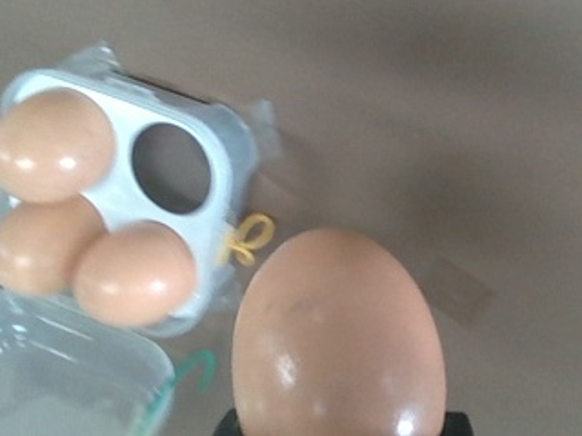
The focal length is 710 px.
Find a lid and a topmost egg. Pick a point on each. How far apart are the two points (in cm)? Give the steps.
Lid: at (84, 416), depth ~ 34.8 cm
Topmost egg: at (51, 144), depth ~ 26.8 cm
Gap across the image ~ 13.2 cm
Depth gap = 34.8 - 26.8 = 8.0 cm
Straight-line distance = sqrt(gap across the image**2 + depth gap**2) = sqrt(13.2**2 + 8.0**2) = 15.4 cm
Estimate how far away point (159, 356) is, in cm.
31.4
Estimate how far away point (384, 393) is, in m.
0.134
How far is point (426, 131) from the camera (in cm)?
28.9
